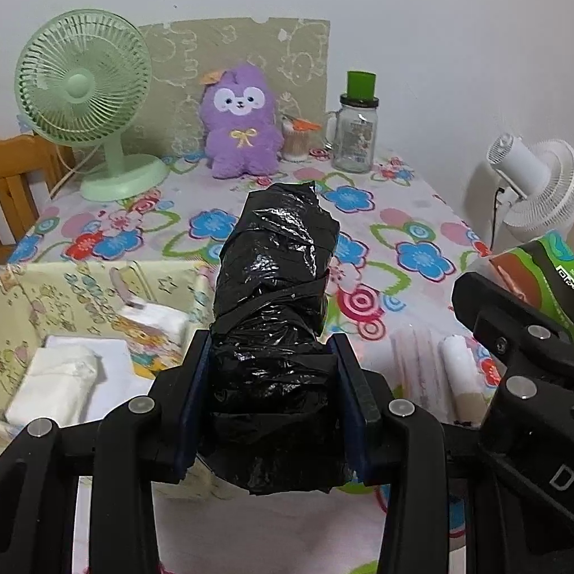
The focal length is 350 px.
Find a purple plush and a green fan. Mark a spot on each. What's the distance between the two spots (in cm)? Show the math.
Purple plush: at (237, 106), depth ≈ 57.1 cm
Green fan: at (83, 71), depth ≈ 38.1 cm
Gap across the image ≈ 19.8 cm
Depth gap = 57.1 − 38.1 = 19.0 cm
Total distance = √(gap across the image² + depth gap²) = √(19.8² + 19.0²) = 27.4 cm
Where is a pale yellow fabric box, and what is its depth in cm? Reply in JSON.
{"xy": [30, 303], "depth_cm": 27.0}
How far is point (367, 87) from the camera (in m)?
0.54
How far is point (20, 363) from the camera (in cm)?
24.4
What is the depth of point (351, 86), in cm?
54.3
